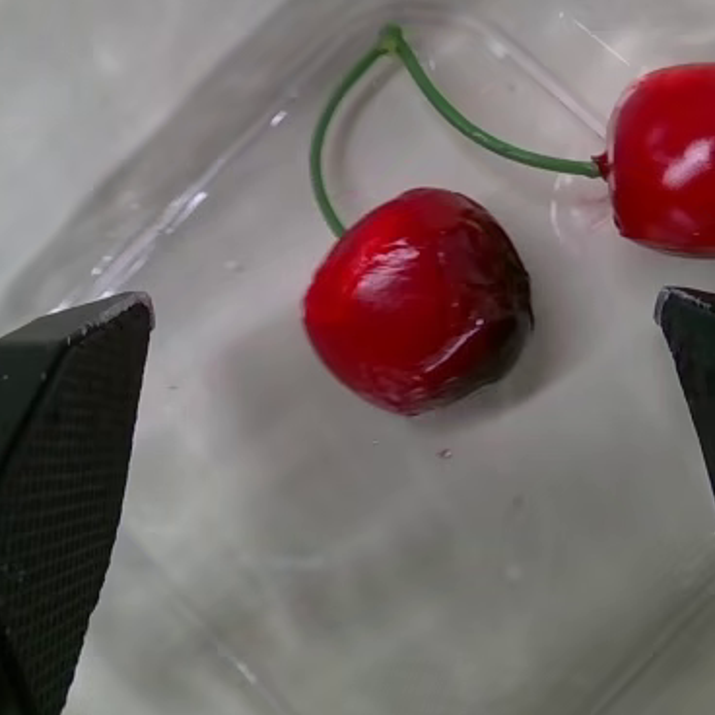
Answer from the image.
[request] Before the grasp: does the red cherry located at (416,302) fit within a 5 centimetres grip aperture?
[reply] Yes.
